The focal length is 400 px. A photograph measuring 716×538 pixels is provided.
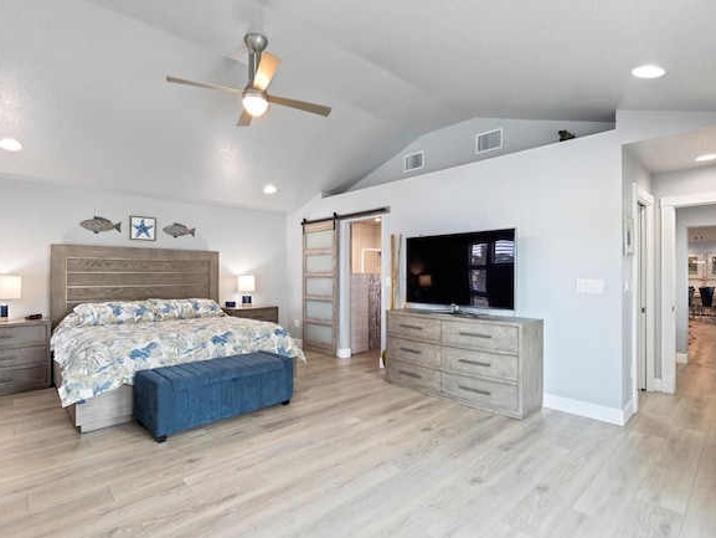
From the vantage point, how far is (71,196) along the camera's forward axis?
16.4 ft

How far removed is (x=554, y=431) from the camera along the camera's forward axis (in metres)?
3.23

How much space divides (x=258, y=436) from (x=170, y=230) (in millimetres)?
3814

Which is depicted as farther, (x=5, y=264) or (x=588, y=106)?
(x=5, y=264)

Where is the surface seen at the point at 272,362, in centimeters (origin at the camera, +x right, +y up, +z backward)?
(-82, -89, -374)

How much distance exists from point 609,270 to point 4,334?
19.6 ft

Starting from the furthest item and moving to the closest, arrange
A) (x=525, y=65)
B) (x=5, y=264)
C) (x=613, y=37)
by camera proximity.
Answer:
(x=5, y=264), (x=525, y=65), (x=613, y=37)

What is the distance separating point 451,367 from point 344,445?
1.48 m

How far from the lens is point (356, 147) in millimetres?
5436

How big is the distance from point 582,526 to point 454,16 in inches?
112

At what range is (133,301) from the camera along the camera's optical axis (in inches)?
207

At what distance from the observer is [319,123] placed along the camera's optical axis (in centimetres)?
471

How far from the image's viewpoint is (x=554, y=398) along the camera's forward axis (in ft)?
12.4

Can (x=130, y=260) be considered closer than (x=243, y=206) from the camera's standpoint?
Yes

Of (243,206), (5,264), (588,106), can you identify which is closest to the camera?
(588,106)

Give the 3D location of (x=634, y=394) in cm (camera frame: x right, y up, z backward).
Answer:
(256, -117, -370)

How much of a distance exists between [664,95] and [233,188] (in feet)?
16.0

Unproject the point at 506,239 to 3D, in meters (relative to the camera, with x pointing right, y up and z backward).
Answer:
(1.44, 0.29, -3.88)

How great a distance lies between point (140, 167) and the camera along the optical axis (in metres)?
4.79

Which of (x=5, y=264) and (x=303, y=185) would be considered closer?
(x=5, y=264)

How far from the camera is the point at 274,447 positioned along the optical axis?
9.59 feet

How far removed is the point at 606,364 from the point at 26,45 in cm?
533

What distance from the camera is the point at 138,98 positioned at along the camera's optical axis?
374 cm
